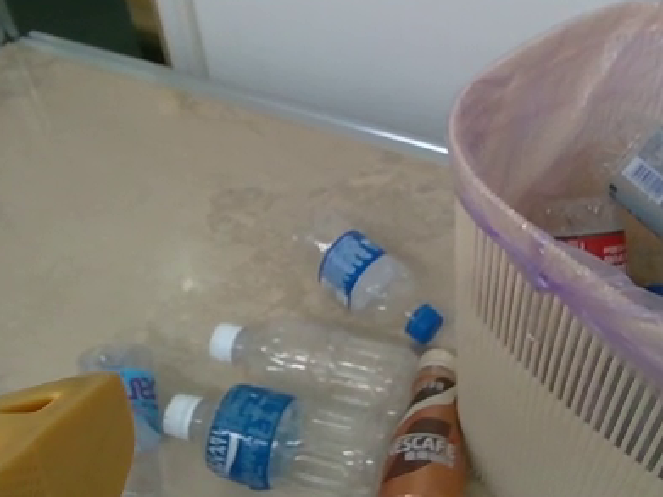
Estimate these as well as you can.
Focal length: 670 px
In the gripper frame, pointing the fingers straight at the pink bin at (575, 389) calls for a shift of 8 cm to the right and 16 cm down.
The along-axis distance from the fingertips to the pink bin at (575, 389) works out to 16 cm.
